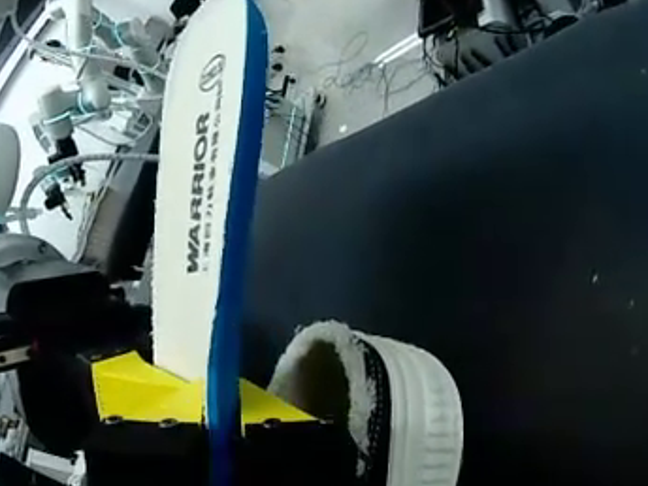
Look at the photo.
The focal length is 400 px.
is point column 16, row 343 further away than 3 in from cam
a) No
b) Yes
b)
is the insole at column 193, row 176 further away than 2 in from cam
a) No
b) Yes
b)
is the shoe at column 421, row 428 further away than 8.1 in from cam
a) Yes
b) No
b)
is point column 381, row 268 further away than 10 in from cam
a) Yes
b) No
b)
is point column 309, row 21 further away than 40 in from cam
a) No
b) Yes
b)
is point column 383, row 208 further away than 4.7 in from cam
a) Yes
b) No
a)
